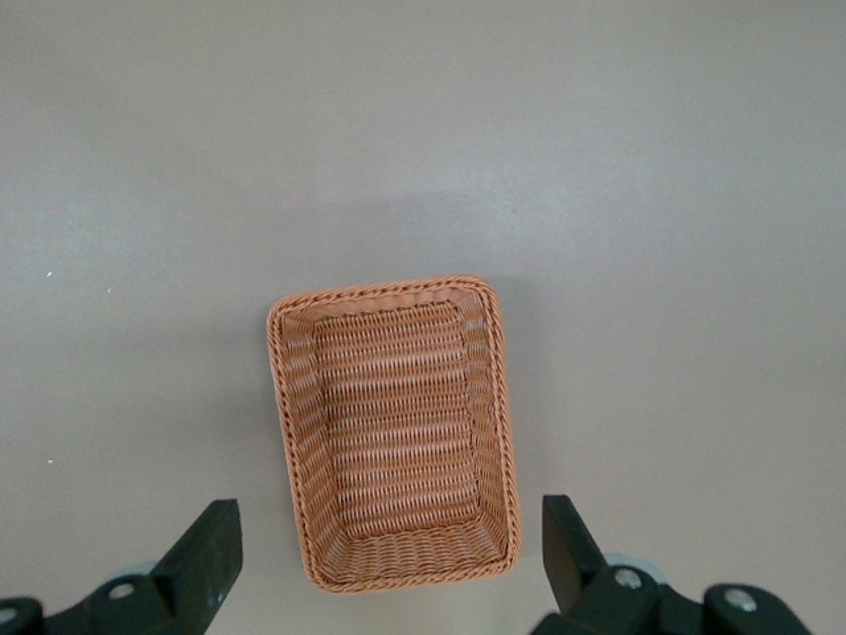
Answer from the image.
axial distance tip to the basket at (389, 371) = 42.4 cm.
the basket at (389, 371) left-right relation to gripper = Left.
